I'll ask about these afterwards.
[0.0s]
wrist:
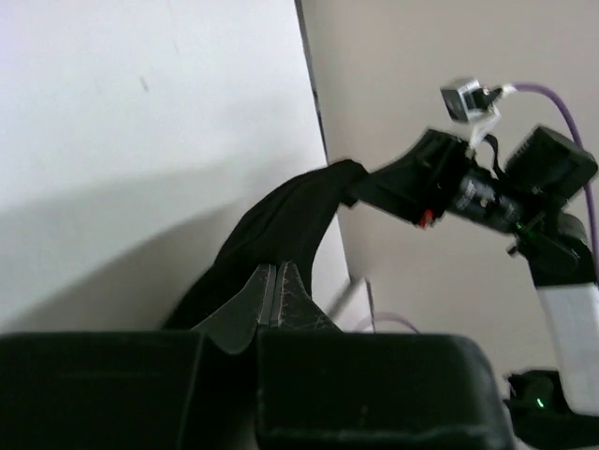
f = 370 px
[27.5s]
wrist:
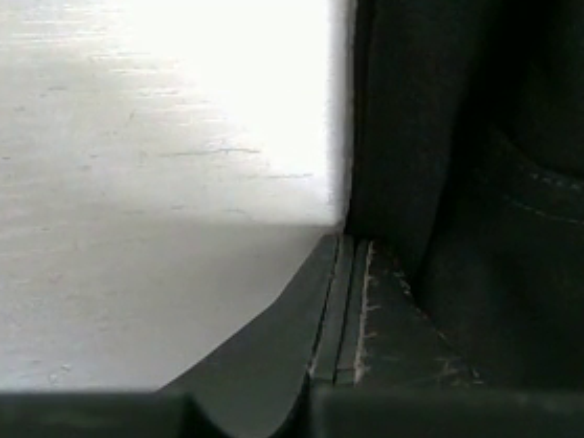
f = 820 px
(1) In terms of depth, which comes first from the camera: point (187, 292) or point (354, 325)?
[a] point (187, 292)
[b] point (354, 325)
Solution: [b] point (354, 325)
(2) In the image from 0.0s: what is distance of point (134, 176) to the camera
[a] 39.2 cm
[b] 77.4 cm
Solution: [a] 39.2 cm
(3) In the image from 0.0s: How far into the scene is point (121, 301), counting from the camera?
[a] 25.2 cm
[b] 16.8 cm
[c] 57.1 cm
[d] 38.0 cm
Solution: [d] 38.0 cm
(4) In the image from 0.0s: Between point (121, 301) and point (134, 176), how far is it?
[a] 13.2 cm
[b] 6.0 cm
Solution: [a] 13.2 cm
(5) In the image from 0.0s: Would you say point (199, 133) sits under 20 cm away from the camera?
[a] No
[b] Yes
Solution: [a] No
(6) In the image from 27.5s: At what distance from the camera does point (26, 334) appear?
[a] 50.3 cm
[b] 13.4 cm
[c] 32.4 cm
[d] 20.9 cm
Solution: [b] 13.4 cm
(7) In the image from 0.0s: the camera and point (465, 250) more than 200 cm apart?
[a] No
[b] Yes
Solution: [a] No
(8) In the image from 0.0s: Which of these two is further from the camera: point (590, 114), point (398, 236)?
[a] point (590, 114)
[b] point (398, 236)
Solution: [b] point (398, 236)
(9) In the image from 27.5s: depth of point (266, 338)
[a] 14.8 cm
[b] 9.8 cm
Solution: [b] 9.8 cm
